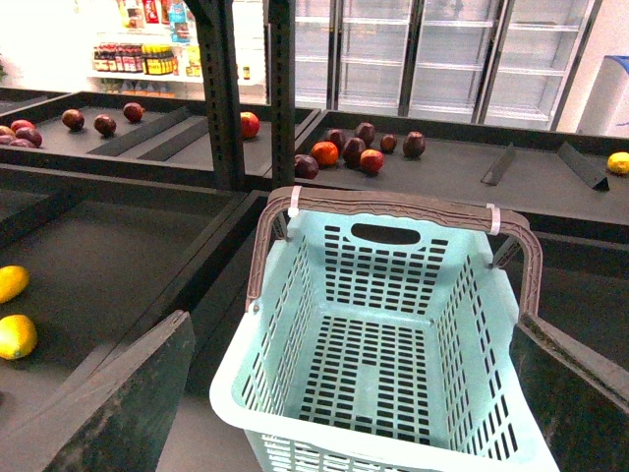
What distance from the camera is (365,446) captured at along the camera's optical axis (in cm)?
30.1

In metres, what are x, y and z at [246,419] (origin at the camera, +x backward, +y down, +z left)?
(-0.313, 0.144, 0.055)

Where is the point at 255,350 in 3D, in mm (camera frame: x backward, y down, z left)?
(-399, 112, 61)

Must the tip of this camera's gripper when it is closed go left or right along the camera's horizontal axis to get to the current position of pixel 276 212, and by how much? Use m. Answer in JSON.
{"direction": "left", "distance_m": 0.050}

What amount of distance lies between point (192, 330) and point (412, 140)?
1.363 meters

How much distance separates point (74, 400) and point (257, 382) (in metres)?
0.355

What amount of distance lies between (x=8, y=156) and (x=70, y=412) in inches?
54.40

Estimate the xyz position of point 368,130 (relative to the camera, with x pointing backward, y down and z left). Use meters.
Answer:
(-1.421, -0.399, -0.194)

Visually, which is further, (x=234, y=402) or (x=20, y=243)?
(x=20, y=243)

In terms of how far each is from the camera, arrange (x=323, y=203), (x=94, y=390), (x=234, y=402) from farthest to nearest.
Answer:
(x=323, y=203) > (x=234, y=402) > (x=94, y=390)

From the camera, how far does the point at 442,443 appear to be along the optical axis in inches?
19.00

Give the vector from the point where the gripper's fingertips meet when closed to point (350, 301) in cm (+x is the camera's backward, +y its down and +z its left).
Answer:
(-57.2, 8.3, -5.3)

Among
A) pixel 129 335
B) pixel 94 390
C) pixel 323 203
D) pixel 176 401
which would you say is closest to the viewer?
pixel 94 390

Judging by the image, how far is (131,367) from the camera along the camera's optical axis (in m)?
0.075

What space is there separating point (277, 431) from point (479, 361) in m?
0.254

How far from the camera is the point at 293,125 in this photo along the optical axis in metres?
0.886

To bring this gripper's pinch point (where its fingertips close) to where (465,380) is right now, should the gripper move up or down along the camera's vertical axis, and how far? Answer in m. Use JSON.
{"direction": "down", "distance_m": 0.148}

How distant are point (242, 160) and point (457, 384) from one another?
2.361 feet

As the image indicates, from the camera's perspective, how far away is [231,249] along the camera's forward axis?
806 mm

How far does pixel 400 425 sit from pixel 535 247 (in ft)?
0.951

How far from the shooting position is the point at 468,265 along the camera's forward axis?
0.554 m

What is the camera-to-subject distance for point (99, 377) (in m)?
0.073

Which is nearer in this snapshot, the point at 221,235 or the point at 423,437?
the point at 423,437

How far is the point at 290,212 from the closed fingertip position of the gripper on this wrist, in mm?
323

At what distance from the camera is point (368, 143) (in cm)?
143.4

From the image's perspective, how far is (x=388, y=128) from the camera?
5.208 feet

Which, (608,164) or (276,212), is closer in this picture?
(276,212)
